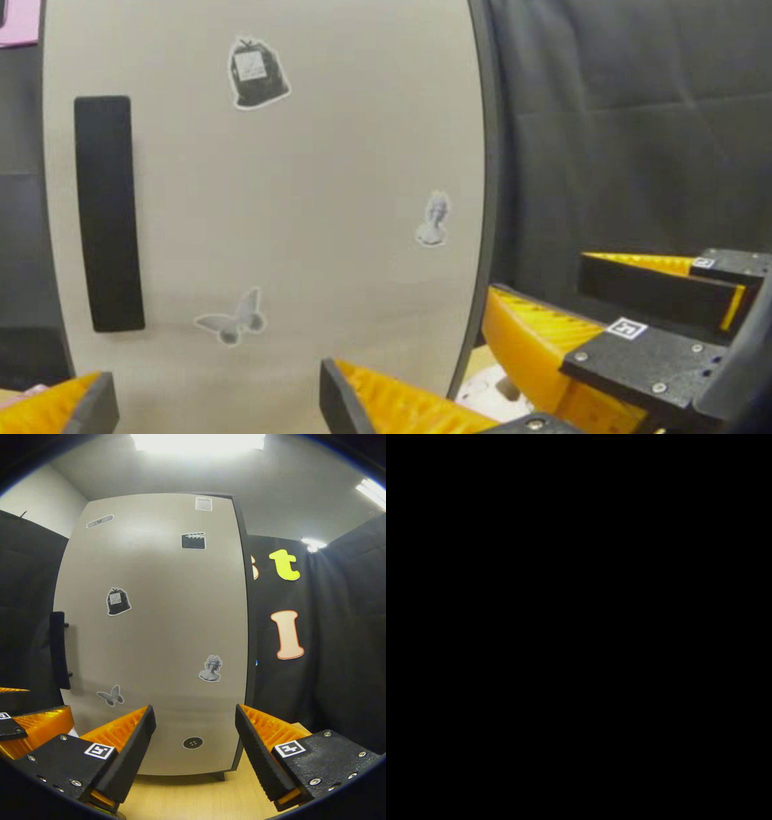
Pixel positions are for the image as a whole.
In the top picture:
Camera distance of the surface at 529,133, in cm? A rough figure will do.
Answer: 101 centimeters
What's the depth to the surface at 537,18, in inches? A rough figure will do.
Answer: 40 inches
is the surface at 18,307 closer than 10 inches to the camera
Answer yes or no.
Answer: No
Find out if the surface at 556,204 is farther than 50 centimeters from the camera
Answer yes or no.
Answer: Yes
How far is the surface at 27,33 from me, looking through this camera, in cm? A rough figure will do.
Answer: 59 centimeters
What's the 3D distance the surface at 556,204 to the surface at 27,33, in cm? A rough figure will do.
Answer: 133 centimeters
